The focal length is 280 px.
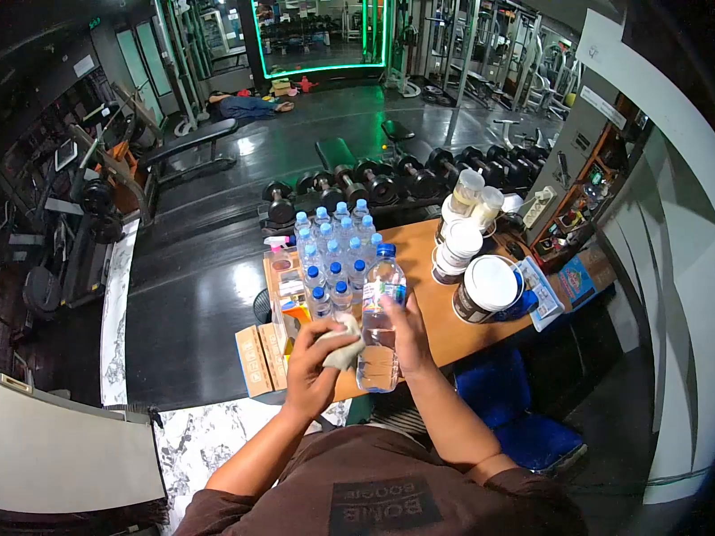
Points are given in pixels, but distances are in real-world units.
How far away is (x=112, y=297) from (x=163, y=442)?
1.381 metres

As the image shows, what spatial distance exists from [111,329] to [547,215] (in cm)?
297.6

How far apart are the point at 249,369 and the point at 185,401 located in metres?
0.706

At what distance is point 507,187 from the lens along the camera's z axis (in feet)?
4.304

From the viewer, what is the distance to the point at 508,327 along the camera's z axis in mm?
968

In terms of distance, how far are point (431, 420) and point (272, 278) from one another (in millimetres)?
770

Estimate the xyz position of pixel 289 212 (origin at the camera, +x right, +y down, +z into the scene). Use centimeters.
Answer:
(-27.0, -22.5, 107.3)

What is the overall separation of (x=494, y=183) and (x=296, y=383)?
4.354 ft

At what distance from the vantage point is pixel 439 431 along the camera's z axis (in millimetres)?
371

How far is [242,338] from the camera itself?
1258mm

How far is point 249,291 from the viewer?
1.892 metres

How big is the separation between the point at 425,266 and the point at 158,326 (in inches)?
74.18

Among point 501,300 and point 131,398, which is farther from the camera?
point 131,398

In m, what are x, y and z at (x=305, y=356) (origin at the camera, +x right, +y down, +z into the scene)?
(-0.066, 0.114, 0.338)

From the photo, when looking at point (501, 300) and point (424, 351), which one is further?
point (501, 300)

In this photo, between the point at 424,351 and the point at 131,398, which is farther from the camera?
the point at 131,398

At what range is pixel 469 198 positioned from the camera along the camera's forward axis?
90.9 cm

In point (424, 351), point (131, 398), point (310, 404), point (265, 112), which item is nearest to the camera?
point (310, 404)

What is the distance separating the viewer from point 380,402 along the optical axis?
1.445 m

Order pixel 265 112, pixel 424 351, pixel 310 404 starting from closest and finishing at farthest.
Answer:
1. pixel 310 404
2. pixel 424 351
3. pixel 265 112

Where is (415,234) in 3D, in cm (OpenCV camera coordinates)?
(24.4, -14.1, 113.4)

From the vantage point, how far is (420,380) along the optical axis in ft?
1.205

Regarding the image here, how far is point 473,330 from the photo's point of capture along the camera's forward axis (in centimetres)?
90.1
